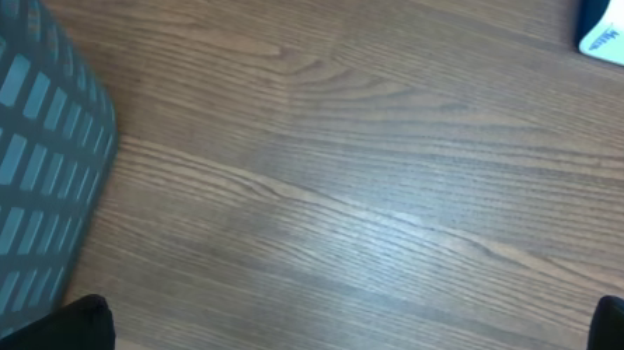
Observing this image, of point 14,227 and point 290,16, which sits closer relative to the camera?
point 14,227

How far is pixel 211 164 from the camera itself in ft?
1.342

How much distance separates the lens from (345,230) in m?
0.400

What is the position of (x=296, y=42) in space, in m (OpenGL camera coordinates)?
(-0.014, 0.126, -0.432)

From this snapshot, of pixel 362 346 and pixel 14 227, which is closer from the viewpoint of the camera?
pixel 14 227

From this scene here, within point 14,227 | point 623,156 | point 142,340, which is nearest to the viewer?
point 14,227

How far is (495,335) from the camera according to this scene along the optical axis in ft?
1.265

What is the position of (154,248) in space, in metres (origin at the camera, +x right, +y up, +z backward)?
(-0.131, -0.062, -0.396)

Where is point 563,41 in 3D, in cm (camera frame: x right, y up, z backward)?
(25.5, 13.6, -43.8)

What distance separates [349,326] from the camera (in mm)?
386

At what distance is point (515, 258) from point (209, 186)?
0.915 ft

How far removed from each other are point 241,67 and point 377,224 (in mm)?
191

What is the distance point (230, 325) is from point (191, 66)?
0.762 feet

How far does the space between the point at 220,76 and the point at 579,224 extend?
0.359 m

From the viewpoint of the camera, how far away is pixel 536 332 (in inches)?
15.20

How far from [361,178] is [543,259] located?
180 millimetres

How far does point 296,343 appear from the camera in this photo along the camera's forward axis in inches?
15.08

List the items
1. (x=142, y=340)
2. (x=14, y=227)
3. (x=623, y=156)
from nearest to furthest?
1. (x=14, y=227)
2. (x=142, y=340)
3. (x=623, y=156)

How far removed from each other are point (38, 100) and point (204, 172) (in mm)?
165

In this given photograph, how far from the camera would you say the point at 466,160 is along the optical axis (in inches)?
16.28

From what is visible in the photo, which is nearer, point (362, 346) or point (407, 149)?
point (362, 346)

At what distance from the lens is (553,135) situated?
0.420 meters

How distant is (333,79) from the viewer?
42.6 cm
